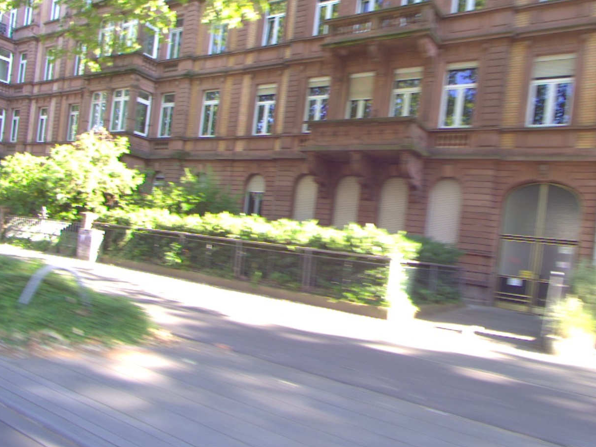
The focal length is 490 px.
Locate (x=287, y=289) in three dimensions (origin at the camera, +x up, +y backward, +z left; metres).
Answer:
(-1.56, -12.08, 0.24)

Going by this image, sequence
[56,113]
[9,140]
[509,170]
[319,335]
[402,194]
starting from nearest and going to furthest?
[319,335], [509,170], [402,194], [56,113], [9,140]

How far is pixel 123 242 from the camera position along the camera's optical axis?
16.3 metres

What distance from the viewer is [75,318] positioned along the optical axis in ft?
20.6

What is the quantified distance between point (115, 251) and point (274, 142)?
7.77 metres

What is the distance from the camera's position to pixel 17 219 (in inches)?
811

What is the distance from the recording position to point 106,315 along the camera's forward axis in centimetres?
646

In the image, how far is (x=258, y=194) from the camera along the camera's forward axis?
70.8ft

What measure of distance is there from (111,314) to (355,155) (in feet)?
38.2

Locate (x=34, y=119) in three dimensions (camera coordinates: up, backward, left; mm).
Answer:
(6215, -33441, 16521)

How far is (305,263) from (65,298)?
6587 mm

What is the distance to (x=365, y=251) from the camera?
11.0m

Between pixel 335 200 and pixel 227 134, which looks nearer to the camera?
pixel 335 200

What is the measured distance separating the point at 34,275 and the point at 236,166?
15.9 metres

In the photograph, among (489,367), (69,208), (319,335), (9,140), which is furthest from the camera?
(9,140)

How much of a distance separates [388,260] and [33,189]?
15.9 metres

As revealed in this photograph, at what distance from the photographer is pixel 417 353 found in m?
7.26

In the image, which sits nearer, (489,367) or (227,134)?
(489,367)

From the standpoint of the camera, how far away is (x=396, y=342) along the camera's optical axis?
320 inches

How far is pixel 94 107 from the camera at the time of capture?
2743 centimetres

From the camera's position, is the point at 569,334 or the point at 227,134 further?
the point at 227,134

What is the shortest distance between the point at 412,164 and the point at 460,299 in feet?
14.6

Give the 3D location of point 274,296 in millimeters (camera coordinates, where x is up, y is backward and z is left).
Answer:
(-1753, -12139, 562)
